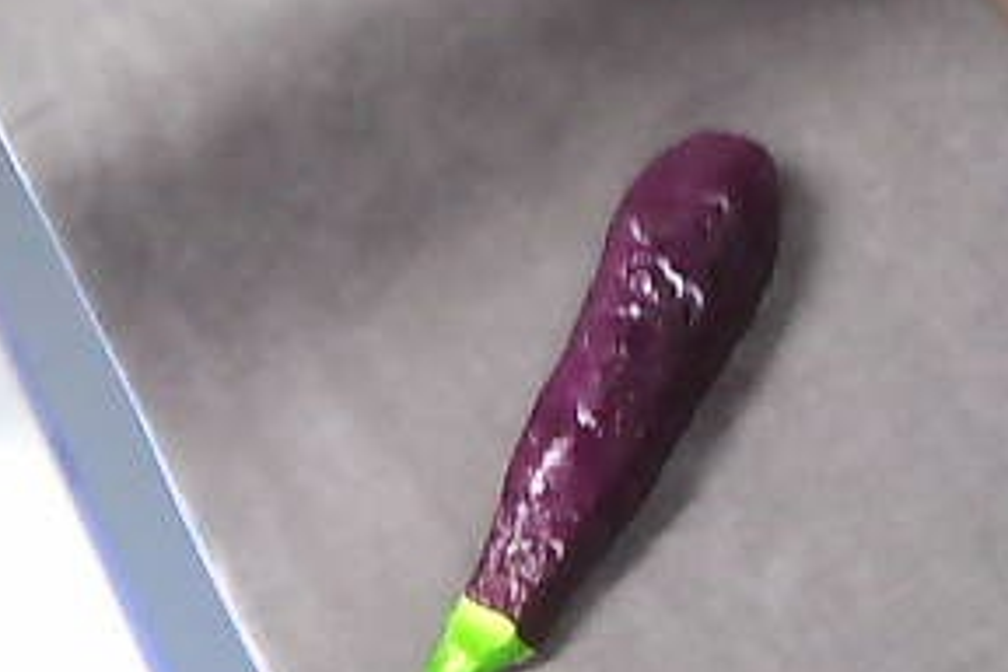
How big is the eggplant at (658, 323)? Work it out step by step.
Actual size ≈ 15.0 cm
Opposite edges: (516, 663), (737, 137)
Size in the image = √((737 - 516)² + (663 - 137)²) = 571 px
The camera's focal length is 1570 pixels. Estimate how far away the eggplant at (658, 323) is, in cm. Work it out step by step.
Distance = focal length × actual size / size in the image = 1570 × 15.0 / 571 = 41.2 cm
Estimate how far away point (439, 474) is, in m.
0.44
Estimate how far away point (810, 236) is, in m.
0.43
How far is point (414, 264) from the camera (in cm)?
45.9
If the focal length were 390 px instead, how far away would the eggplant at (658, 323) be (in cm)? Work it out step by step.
Distance = focal length × actual size / size in the image = 390 × 15.0 / 571 = 10.2 cm
